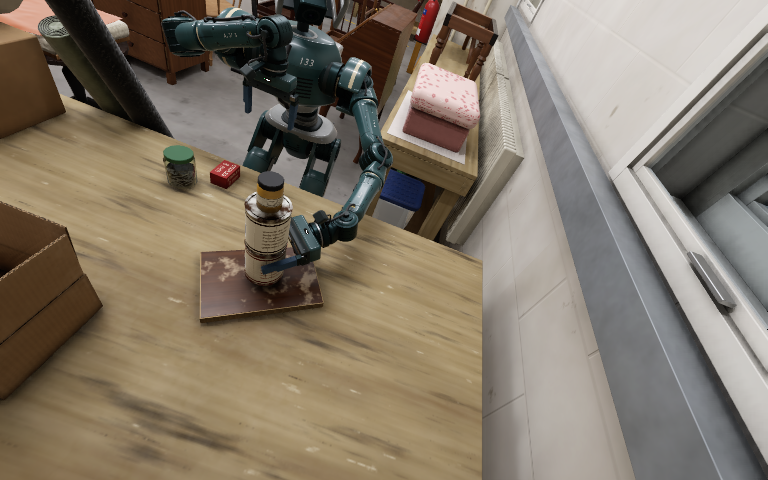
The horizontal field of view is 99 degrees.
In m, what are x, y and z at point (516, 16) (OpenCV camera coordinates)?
(1.014, -1.710, 2.530)

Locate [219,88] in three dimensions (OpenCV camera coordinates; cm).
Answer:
(-147.9, -136.2, 297.3)

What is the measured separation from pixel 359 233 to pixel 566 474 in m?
0.732

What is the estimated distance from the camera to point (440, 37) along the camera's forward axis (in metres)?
1.953

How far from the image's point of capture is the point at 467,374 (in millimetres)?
797

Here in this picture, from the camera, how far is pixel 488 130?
1837 millimetres

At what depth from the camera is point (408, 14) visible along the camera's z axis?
245.8 centimetres

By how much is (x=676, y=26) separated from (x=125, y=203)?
4.646ft

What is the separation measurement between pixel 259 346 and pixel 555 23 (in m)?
2.057

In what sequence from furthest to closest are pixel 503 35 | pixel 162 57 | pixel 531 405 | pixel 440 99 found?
pixel 503 35 > pixel 162 57 > pixel 440 99 > pixel 531 405

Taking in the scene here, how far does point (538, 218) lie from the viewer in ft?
3.601

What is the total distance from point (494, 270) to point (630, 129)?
0.636 meters

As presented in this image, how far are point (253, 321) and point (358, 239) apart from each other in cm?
38.4

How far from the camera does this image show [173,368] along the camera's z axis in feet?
2.033

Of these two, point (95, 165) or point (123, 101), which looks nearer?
point (95, 165)

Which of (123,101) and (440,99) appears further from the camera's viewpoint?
(440,99)

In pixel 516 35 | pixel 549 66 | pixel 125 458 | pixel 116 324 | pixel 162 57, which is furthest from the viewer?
pixel 162 57

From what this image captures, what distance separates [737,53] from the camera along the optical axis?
586 mm

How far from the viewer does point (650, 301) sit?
0.521 meters

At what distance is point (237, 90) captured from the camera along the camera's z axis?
3.043m

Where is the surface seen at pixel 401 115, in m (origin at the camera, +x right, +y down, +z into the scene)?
(0.092, -0.654, 1.737)

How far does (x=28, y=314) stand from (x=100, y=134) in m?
0.688

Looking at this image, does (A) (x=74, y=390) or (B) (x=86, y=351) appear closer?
(A) (x=74, y=390)
